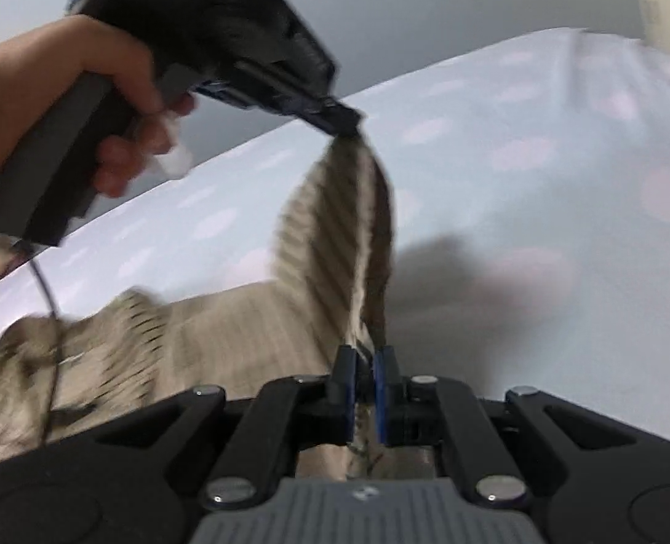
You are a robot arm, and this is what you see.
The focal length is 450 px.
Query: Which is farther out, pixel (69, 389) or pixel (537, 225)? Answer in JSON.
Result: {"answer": "pixel (69, 389)"}
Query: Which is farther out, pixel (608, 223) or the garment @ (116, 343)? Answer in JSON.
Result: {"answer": "garment @ (116, 343)"}
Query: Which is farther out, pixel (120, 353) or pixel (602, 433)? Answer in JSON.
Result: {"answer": "pixel (120, 353)"}
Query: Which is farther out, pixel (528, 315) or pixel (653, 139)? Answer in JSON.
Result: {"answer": "pixel (653, 139)"}
